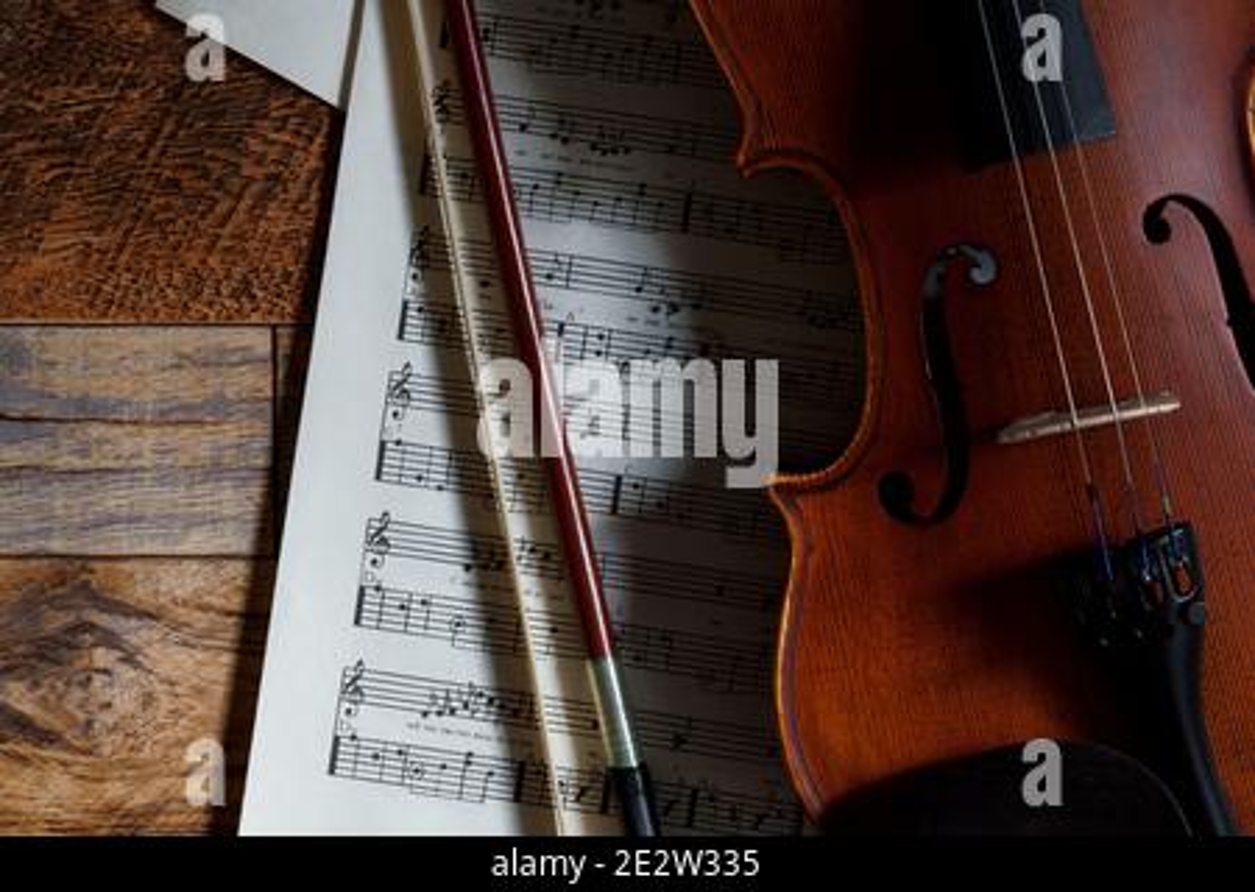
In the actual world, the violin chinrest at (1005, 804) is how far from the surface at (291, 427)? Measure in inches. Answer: That's roughly 9.1 inches.
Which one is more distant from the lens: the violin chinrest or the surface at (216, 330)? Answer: The farther one is the surface at (216, 330).
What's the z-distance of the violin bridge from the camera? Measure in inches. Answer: 23.0 inches.
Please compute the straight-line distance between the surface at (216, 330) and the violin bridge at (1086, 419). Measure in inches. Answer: They're about 9.9 inches apart.
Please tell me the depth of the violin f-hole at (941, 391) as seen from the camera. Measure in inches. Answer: 23.5 inches, roughly.
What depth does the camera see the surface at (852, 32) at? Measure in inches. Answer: Around 23.7 inches.
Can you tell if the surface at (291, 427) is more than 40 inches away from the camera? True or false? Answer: False
